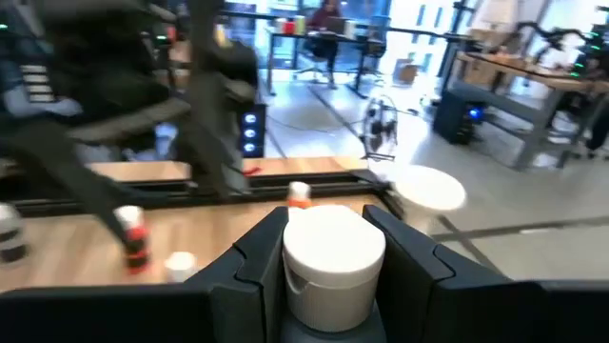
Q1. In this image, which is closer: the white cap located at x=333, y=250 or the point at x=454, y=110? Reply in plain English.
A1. That's the white cap located at x=333, y=250.

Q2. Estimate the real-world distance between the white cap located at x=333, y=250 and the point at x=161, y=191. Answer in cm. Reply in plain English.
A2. My estimate is 60 centimetres.

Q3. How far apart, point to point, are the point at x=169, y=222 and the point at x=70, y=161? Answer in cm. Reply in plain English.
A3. Straight line: 40 centimetres.

